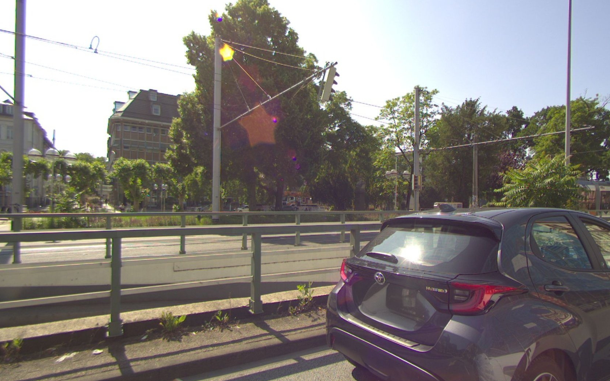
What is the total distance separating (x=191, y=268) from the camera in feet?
26.8

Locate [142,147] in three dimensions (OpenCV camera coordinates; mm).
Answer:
(-29956, -7690, 67546)

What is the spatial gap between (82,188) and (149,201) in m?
18.5

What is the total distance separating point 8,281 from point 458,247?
779cm

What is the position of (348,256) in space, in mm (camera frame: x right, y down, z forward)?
(375, 552, 3106)

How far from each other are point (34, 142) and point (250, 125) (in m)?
62.2

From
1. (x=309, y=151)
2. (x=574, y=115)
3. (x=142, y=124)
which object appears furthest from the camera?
(x=142, y=124)

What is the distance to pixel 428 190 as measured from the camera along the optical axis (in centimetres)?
3580

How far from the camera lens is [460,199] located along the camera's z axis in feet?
122

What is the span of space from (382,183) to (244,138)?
117ft

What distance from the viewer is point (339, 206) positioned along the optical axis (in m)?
61.8

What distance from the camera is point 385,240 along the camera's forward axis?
88.6 inches

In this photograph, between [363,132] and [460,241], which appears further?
[363,132]

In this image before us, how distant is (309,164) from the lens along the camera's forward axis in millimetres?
24379

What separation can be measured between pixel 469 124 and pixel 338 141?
536 inches

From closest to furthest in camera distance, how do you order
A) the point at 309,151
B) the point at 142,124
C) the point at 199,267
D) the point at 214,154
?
the point at 199,267
the point at 214,154
the point at 309,151
the point at 142,124

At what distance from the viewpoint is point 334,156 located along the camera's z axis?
132 ft

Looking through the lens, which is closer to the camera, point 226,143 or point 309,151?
point 226,143

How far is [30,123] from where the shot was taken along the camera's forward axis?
5903 cm

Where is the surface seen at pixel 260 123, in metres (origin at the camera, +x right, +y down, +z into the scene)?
(-2.70, -3.92, 21.86)

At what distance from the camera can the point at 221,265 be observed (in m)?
8.47

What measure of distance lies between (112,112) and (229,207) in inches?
1085
